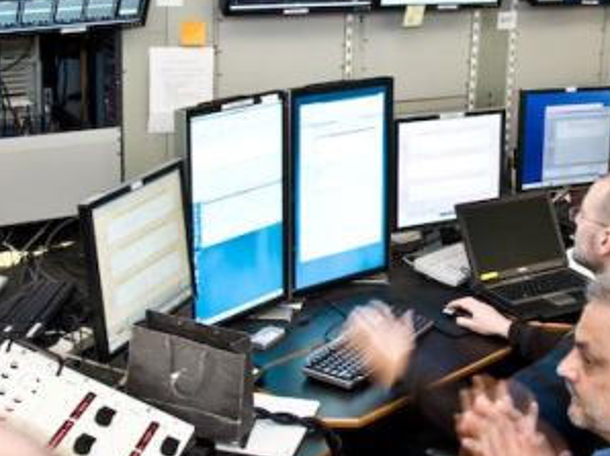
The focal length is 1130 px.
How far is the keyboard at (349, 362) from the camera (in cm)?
248.0
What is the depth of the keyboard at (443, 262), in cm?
315.8
